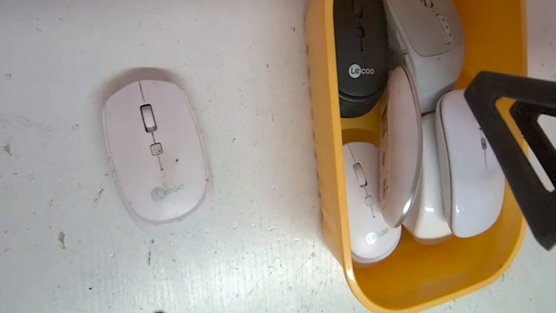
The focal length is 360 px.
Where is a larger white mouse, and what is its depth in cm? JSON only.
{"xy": [374, 237], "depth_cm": 27.5}
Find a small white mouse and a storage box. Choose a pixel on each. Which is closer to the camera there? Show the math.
Small white mouse: pixel (155, 141), depth ≈ 22.5 cm
Storage box: pixel (428, 274), depth ≈ 28.7 cm
Comparison: 22.5 < 28.7
Closer to the camera: small white mouse
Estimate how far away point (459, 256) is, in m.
0.301
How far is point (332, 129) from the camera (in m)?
0.225
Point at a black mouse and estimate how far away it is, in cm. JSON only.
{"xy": [360, 19], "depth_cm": 26.2}
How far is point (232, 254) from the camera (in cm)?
27.7
